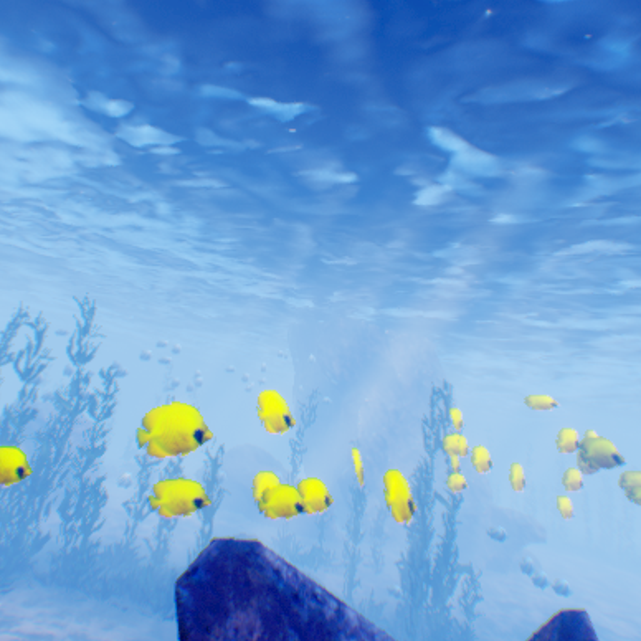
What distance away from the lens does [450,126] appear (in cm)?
1238

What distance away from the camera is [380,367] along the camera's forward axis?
34.8m

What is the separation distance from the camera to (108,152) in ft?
53.4

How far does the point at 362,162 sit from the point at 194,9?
6.50m

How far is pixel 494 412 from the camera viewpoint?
83832 mm

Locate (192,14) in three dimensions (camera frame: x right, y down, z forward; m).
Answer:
(-2.57, -6.14, 9.71)

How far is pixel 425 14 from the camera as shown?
9.02 metres

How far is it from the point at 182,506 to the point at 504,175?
1237cm

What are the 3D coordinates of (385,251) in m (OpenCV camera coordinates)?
(2.63, -2.94, 21.68)

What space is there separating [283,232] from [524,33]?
517 inches

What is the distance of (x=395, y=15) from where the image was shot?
915cm

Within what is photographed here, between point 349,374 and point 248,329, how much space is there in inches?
543

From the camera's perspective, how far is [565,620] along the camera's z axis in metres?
4.76

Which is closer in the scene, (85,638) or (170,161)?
(85,638)

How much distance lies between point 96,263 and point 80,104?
18860 mm

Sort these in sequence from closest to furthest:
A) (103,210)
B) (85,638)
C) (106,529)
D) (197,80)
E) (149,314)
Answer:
1. (197,80)
2. (85,638)
3. (103,210)
4. (106,529)
5. (149,314)

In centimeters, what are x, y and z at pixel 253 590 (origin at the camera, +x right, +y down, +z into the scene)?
(-44, 170, 365)

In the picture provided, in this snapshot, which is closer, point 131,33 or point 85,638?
point 131,33

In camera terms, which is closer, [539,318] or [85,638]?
[85,638]

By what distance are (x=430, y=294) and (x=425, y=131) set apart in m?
14.8

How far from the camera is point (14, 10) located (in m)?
10.2

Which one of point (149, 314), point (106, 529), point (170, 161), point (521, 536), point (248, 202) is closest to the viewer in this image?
point (170, 161)

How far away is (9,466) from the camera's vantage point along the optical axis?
4462 millimetres
